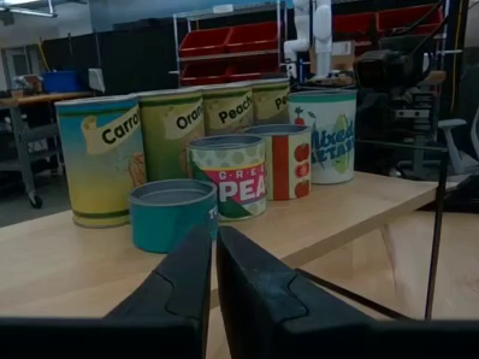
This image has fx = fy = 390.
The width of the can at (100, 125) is 61 mm.
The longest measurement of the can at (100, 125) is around 98 mm.
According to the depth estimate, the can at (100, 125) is 288 mm from the camera.
